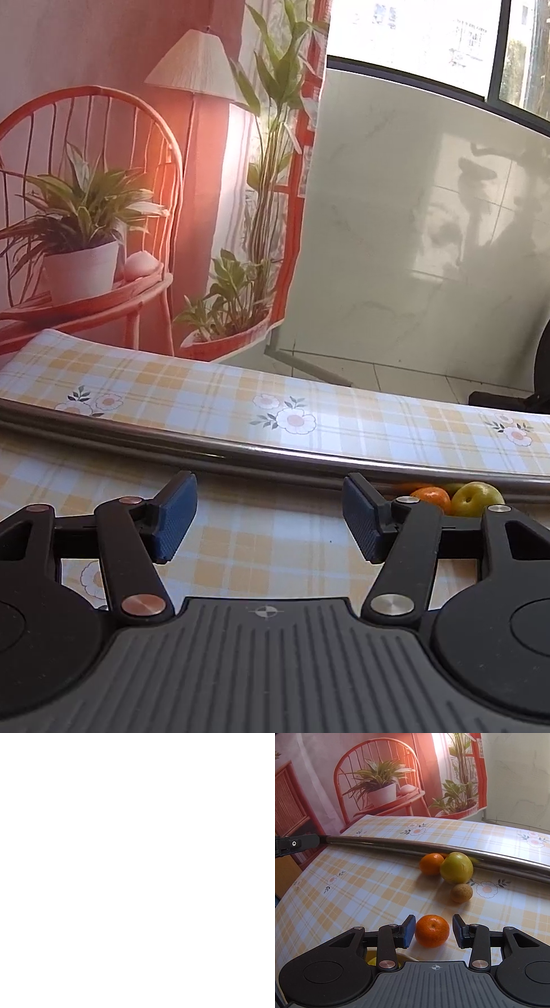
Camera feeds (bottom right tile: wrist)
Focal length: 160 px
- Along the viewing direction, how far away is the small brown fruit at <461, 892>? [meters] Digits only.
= 0.198
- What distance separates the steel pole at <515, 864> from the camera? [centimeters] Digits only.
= 20.6
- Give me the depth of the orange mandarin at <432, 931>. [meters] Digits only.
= 0.163
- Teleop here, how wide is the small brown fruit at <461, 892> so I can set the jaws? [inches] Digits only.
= 1.2
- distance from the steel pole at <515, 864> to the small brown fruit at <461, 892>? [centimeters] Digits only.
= 9.2
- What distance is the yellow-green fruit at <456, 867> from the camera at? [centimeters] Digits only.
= 20.6
